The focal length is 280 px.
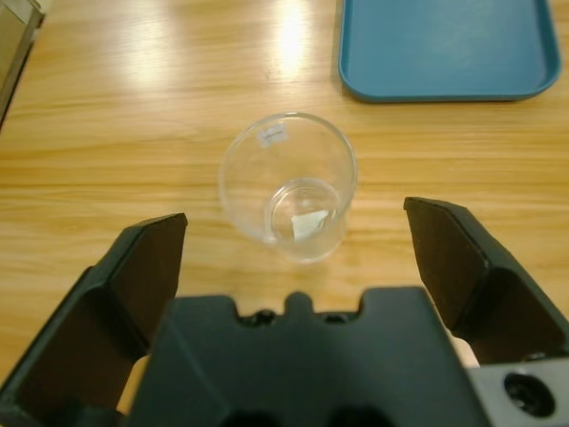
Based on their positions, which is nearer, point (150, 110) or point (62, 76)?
point (150, 110)

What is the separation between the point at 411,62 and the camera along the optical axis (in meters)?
0.243

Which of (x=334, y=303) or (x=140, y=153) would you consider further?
(x=140, y=153)

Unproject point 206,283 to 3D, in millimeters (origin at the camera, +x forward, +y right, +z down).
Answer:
(223, -61, 55)

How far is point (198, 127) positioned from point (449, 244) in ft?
0.803

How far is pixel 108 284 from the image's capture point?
6.6cm

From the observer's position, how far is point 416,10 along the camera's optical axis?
259 millimetres

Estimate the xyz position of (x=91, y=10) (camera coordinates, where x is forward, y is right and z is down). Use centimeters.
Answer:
(36.6, -23.6, -24.8)

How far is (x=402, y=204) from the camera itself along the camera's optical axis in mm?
209

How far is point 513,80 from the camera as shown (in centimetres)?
21.9

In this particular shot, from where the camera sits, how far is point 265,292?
21.0cm

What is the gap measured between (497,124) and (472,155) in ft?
0.108

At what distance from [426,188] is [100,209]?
28.0 cm

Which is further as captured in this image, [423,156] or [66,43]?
[66,43]

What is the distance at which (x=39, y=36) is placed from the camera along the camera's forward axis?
1.225ft

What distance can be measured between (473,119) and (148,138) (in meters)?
0.282

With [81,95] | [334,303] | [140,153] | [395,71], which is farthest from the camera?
[81,95]

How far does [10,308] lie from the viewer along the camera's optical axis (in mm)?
256

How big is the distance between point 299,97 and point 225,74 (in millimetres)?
80

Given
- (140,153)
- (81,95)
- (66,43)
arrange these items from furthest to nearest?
(66,43) > (81,95) > (140,153)

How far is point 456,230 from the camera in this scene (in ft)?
0.268

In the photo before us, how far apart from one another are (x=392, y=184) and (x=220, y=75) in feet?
0.640

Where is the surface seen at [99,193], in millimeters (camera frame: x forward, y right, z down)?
(273, -172, -18)
